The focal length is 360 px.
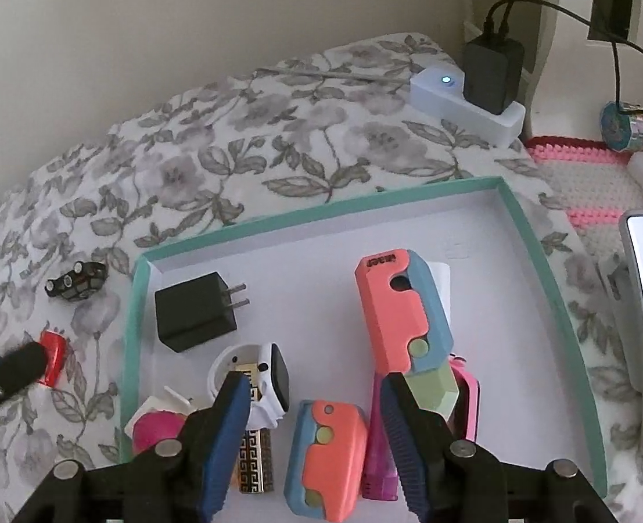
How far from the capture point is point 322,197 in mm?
300

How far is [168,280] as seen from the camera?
283 millimetres

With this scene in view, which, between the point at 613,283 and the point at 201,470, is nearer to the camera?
the point at 201,470

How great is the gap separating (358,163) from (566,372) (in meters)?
0.24

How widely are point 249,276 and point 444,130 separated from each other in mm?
229

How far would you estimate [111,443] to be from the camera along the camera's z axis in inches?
8.64

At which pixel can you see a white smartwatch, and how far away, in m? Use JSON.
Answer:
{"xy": [268, 383], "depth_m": 0.180}

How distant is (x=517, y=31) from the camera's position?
1.191 feet

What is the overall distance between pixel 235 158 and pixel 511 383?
311mm

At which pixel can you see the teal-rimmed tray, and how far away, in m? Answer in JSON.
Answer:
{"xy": [317, 220], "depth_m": 0.264}

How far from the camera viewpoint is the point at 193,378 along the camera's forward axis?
0.23m

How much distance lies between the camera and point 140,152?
404 mm

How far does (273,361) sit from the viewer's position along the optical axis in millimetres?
195

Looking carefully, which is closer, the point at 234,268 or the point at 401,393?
the point at 401,393

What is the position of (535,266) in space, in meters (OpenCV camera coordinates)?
(0.145, 0.001, 0.212)

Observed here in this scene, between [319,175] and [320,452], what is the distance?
0.747 feet

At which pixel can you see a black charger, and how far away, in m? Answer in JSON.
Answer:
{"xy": [195, 310], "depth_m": 0.230}

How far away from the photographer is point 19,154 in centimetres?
47.7

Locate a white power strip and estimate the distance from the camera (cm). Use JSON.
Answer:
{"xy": [468, 101], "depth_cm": 29.3}

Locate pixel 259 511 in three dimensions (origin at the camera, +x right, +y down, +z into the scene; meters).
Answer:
(-0.038, 0.153, 0.179)

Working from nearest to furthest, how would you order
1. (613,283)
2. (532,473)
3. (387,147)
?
1. (532,473)
2. (613,283)
3. (387,147)
